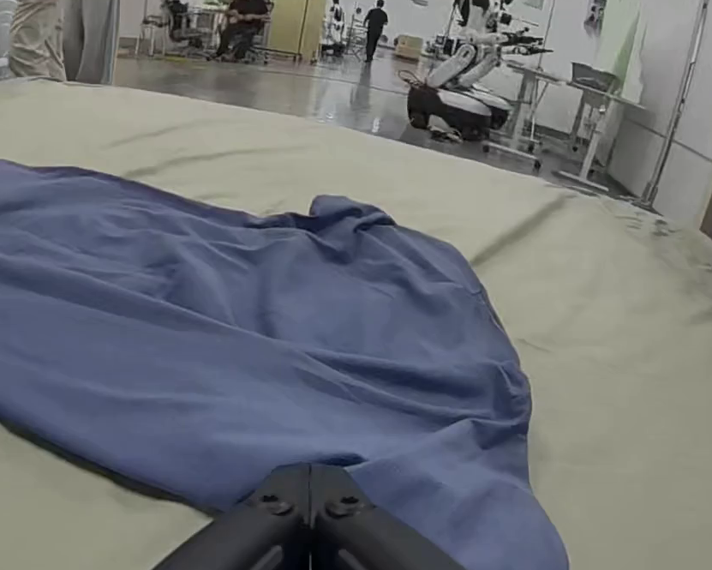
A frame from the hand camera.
The estimated depth of the surface at x=615, y=12 from the camera is 337.3 cm.
From where the picture was taken, the surface at x=662, y=281 is about 64.0 cm away.
Of the surface at x=553, y=565 and the surface at x=136, y=16, the more remote from the camera is the surface at x=136, y=16.
In camera coordinates, the surface at x=43, y=99 has a depth of 92.7 cm.
